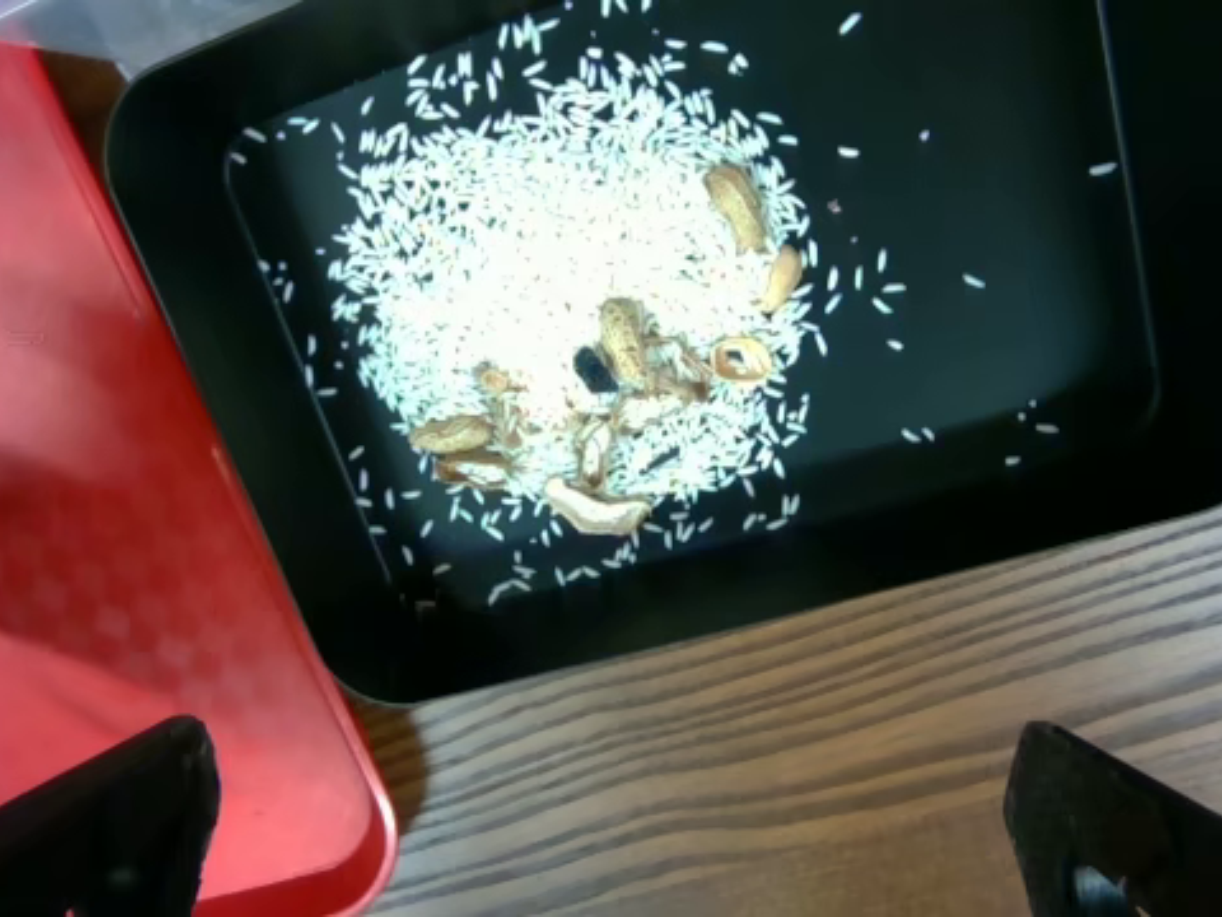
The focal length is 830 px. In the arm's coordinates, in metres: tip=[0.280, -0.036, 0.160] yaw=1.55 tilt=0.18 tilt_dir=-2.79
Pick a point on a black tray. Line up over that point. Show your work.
Black tray: pixel (1192, 383)
Where the gripper would land: (649, 432)
Offset right in the picture ~ 0.152 m
Offset up in the picture ~ 0.021 m
Picture right, in the arm's axes = (cos(yaw), sin(yaw)) = (cos(1.55), sin(1.55)) = (0.021, 1.000)
Picture up, in the arm's axes = (-sin(yaw), cos(yaw)) = (-1.000, 0.021)
Move = offset right * picture right + offset up * picture up = 0.152 * (0.021, 1.000) + 0.021 * (-1.000, 0.021) = (-0.018, 0.152) m
Goal = tip + move = (0.280, -0.036) + (-0.018, 0.152) = (0.262, 0.116) m
Length of the move = sqrt((-0.018)**2 + 0.152**2) = 0.153 m
Lined up before moving (within 0.02 m)? 0.153 >= 0.02, so no
